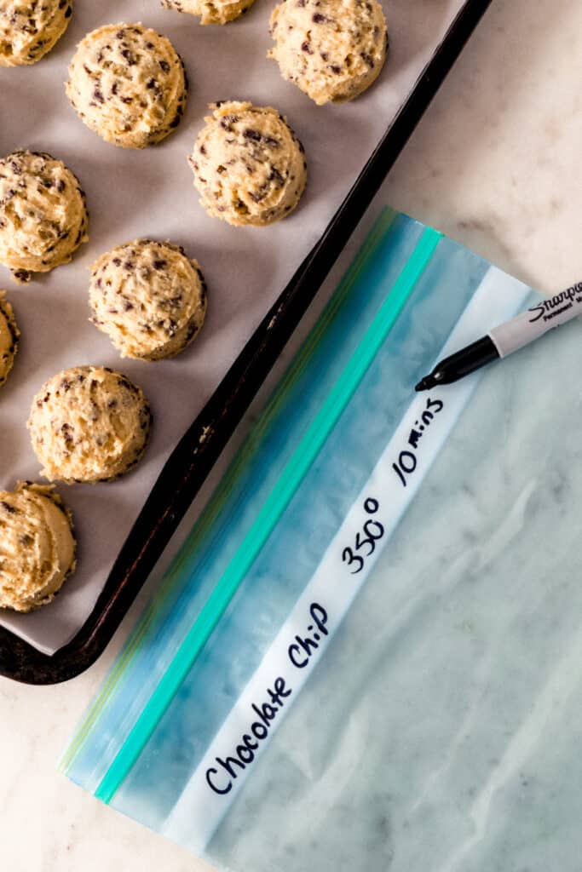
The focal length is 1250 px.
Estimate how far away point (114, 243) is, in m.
0.498
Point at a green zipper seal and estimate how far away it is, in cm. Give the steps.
Position in the image: (269, 515)
Edges: (100, 799), (435, 232)
Apparent size = sqrt((435 - 100)**2 + (799 - 232)**2) = 659 px
True size ~ 26.9 cm
Depth = focal length * true size / apparent size = 1250 * 26.9 / 659 = 51.0 cm
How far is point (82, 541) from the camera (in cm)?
49.2
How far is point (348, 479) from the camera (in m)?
0.511
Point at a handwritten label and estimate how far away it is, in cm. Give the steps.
Position in the image: (332, 586)
Edges: (184, 843), (511, 281)
Apparent size = sqrt((511 - 184)**2 + (843 - 281)**2) = 650 px
True size ~ 26.5 cm
Depth = focal length * true size / apparent size = 1250 * 26.5 / 650 = 51.0 cm
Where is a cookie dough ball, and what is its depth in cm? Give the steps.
Position in the image: (248, 165)
Edges: (227, 102), (267, 223)
Apparent size = sqrt((267 - 227)**2 + (223 - 102)**2) = 127 px
True size ~ 4.9 cm
Depth = focal length * true size / apparent size = 1250 * 4.9 / 127 = 48.2 cm
